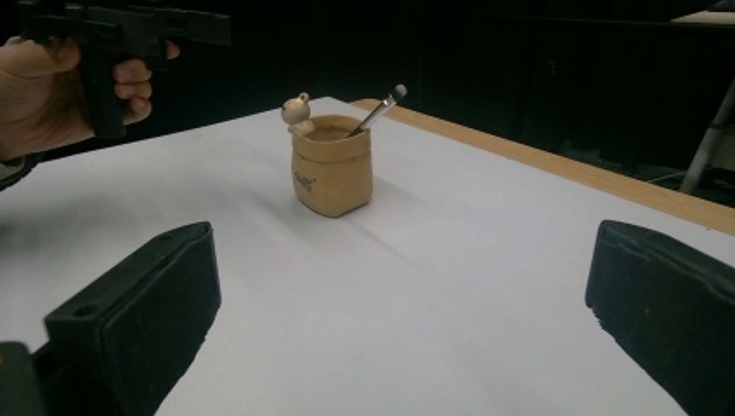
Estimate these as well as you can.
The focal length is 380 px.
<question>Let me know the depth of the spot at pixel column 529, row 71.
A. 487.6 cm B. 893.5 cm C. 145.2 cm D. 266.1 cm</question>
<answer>C.</answer>
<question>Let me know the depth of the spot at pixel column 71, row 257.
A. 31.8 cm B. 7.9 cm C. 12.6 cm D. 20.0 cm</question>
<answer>A.</answer>
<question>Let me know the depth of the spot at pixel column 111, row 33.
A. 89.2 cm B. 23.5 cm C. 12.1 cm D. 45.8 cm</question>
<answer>B.</answer>
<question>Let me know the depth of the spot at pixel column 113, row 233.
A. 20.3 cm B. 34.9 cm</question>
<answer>B.</answer>
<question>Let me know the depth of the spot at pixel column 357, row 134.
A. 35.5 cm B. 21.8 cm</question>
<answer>A.</answer>
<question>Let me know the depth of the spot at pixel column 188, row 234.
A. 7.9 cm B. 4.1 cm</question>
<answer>A.</answer>
